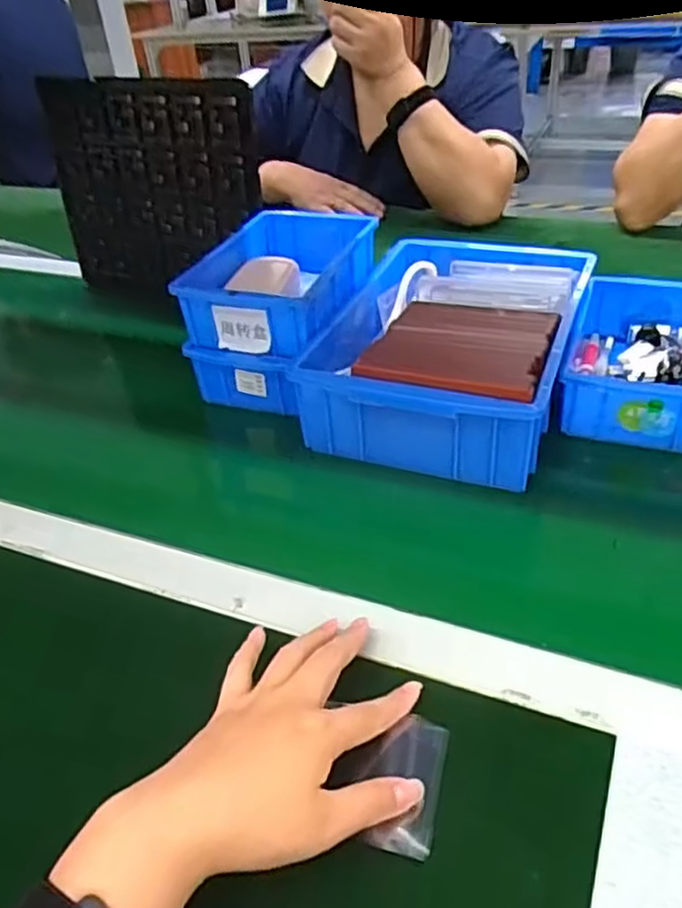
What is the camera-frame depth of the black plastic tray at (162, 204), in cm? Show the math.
Edges: (59, 190), (260, 190)
True span parallel to the image plane ≈ 23.8 cm
Span in the image = 260 - 59 = 201 px
Focal length ≈ 690 px
Distance = focal length · true span / span in the image = 690 · 23.8 / 201 = 81.7 cm
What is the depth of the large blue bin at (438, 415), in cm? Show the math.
Edges: (291, 369), (549, 421)
True span parallel to the image plane ≈ 24.7 cm
Span in the image = √((549 - 291)² + (421 - 369)²) = 263 px
Distance = focal length · true span / span in the image = 690 · 24.7 / 263 = 64.8 cm
